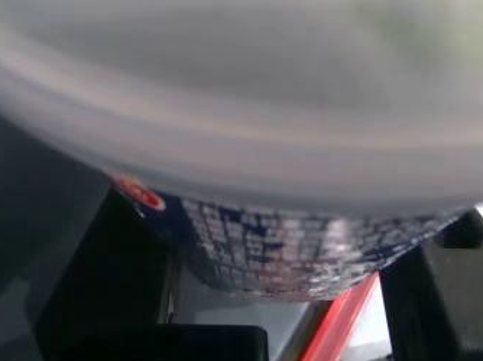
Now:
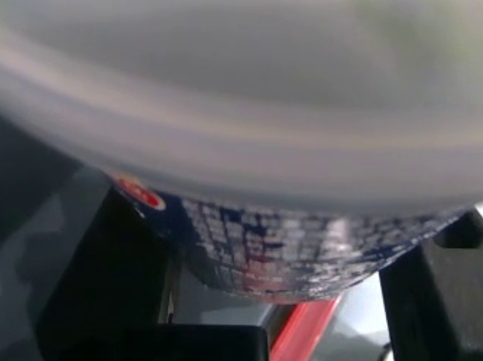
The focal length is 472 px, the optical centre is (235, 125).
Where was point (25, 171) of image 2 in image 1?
[37, 197]
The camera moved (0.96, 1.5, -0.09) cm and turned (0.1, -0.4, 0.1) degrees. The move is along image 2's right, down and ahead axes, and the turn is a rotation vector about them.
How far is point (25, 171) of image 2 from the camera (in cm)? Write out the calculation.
Match in image 1: (37, 197)
Lens distortion: small
Corrected for the turn = (37, 197) rotated by (-0.1, 0.4, -0.1) degrees = (41, 198)
Disparity in y = 198 - 171 = 27 px
Pixels from centre = 198 - 125 = 73 px
Depth = (focal length * move down - pixels from centre * move ahead) / disparity = (472 * 1.5 - 73 * (-0.09)) / 27 = (708 - (-6.57)) / 27 = 714.57 / 27 = 26.5 cm
